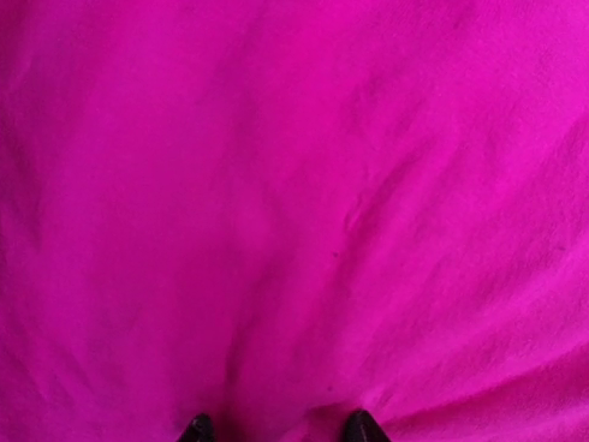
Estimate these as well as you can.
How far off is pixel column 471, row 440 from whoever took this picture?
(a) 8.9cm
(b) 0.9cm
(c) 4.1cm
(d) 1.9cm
(a)
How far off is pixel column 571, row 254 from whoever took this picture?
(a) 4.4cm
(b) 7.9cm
(b)
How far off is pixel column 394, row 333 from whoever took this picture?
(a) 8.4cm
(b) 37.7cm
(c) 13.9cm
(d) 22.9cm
(a)
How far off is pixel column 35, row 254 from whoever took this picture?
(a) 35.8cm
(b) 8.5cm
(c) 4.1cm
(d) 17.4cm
(b)
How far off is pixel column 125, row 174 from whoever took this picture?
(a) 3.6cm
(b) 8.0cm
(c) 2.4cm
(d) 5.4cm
(b)
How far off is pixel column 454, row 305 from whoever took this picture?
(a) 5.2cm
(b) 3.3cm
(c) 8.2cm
(c)
